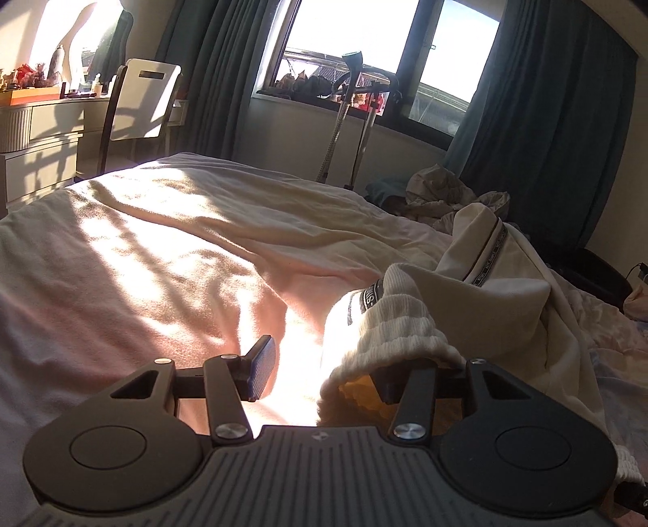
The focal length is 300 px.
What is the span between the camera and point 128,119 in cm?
93.1

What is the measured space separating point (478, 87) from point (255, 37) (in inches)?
49.83

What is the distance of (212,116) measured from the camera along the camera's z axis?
1524mm

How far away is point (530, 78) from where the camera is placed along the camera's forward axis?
1.159 metres

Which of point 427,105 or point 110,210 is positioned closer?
point 110,210

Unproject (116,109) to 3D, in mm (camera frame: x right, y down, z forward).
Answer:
(-779, -620, 841)

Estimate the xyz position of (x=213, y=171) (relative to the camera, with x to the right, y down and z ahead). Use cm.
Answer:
(-18.5, -17.3, 48.4)

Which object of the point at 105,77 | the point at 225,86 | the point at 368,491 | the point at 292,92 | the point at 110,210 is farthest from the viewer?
the point at 292,92

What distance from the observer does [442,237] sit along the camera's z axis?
1.880 feet

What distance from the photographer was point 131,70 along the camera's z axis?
0.783 metres

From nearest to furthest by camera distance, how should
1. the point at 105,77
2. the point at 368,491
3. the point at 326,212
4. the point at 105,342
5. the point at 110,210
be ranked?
the point at 368,491 < the point at 105,342 < the point at 110,210 < the point at 326,212 < the point at 105,77

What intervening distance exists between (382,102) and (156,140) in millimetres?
1276

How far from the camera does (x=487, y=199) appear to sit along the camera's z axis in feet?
4.091

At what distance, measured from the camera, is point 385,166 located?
1.617m

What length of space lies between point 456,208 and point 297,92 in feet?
3.868

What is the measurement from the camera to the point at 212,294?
25.0 cm

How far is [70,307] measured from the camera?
168 mm

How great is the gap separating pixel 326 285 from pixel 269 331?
9.1 cm

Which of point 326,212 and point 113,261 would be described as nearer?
point 113,261

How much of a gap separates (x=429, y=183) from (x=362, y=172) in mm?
453

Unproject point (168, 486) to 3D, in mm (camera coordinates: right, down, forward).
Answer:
(-28, 40, 40)

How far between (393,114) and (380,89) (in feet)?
1.684

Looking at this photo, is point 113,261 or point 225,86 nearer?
point 113,261
